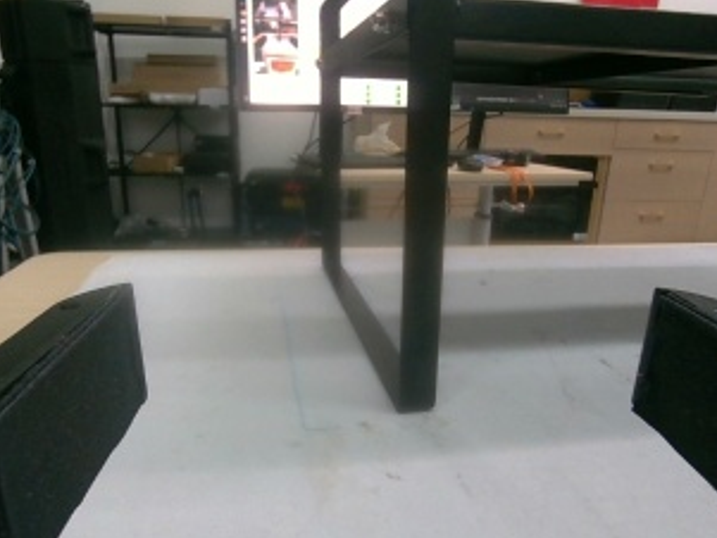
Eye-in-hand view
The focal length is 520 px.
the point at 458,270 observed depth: 40.3 cm.
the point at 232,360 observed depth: 24.5 cm.
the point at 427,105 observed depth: 17.7 cm.
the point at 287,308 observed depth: 31.2 cm.
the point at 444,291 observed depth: 35.4 cm.
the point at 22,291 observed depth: 37.2 cm.
